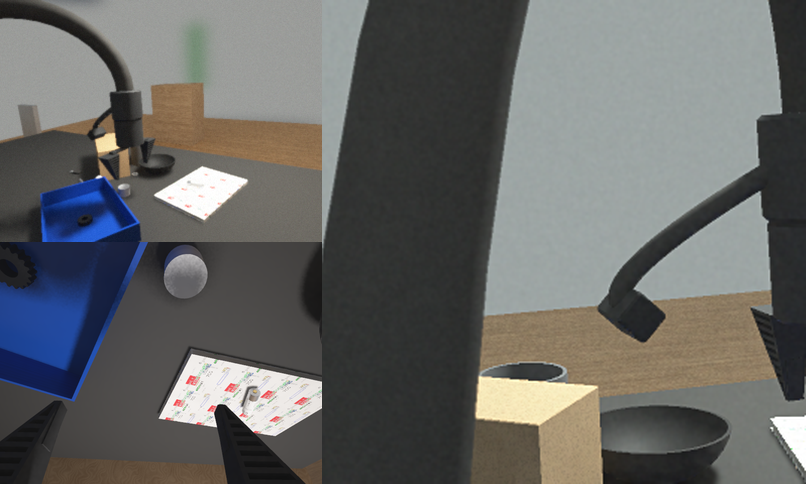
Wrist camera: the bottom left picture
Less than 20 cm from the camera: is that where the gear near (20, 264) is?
Yep
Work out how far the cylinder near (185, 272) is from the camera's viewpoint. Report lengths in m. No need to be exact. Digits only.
0.14
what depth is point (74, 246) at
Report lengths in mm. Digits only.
144
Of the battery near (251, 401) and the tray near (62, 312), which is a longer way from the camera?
battery
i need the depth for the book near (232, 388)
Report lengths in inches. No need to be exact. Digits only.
10
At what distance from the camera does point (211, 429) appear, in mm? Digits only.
364
